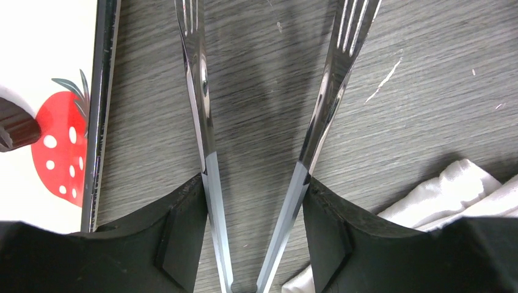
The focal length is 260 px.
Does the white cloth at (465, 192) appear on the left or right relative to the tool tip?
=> Right
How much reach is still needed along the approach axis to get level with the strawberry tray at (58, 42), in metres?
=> 0.027 m
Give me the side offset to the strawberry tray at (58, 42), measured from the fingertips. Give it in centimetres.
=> Left: 8.5 cm
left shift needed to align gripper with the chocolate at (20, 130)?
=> Yes
